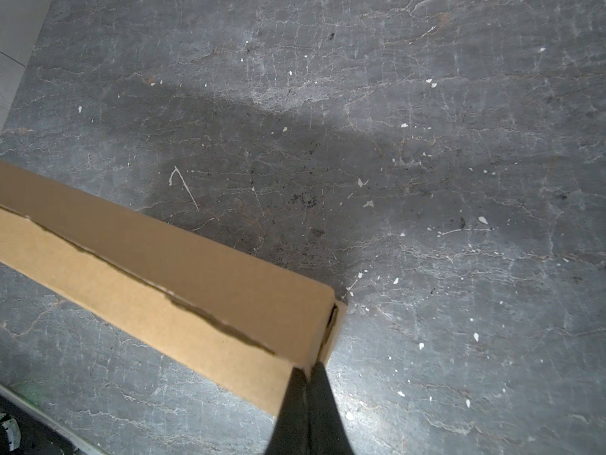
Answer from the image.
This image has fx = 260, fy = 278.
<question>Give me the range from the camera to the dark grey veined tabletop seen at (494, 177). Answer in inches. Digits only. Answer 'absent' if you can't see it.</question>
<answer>9.9</answer>
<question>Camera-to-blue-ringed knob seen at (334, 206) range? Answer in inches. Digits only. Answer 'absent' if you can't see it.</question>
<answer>absent</answer>
